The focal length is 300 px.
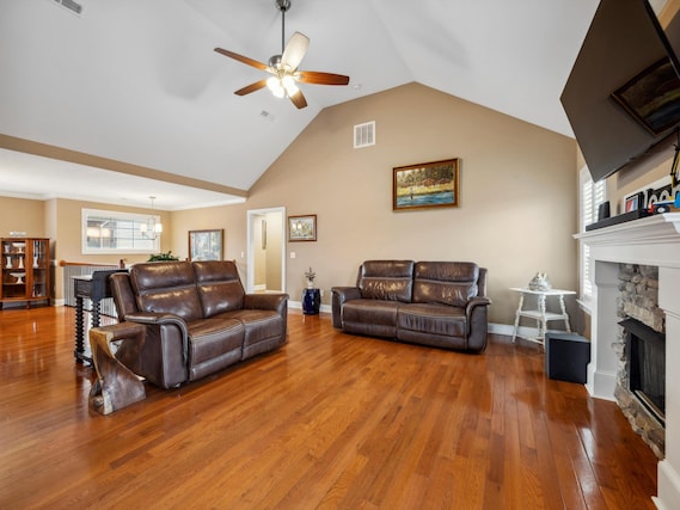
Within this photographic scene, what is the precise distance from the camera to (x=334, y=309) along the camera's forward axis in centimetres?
437

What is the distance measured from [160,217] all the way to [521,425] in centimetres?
897

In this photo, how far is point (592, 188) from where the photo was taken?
11.0 feet

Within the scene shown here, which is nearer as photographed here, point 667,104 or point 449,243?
point 667,104

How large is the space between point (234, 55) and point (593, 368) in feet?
13.5

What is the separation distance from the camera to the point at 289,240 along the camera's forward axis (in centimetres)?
614

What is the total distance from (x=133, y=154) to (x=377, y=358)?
4.75m

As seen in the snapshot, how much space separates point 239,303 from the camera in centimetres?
361

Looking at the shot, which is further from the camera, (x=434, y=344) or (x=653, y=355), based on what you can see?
(x=434, y=344)

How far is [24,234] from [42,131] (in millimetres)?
3813

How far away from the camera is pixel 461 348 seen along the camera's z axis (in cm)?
347

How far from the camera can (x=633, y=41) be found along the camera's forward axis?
1531mm

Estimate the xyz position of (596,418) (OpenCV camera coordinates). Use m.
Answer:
(1.77, 1.13, 2.15)

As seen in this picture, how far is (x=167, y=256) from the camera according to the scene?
3839mm

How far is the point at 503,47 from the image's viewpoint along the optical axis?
272 cm

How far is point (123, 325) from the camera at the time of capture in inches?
91.5

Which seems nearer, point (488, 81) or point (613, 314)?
point (613, 314)

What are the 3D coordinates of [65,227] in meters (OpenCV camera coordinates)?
(-5.99, -0.60, 6.25)

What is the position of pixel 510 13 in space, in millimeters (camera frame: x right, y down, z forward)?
(1291, -1831, 2327)

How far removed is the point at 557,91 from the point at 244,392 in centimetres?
391

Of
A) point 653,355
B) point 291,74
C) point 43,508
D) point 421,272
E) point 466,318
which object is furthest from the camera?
point 421,272

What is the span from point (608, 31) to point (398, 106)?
3.59 meters

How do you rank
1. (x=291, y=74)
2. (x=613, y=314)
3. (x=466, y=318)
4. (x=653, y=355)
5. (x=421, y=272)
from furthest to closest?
(x=421, y=272)
(x=466, y=318)
(x=291, y=74)
(x=613, y=314)
(x=653, y=355)
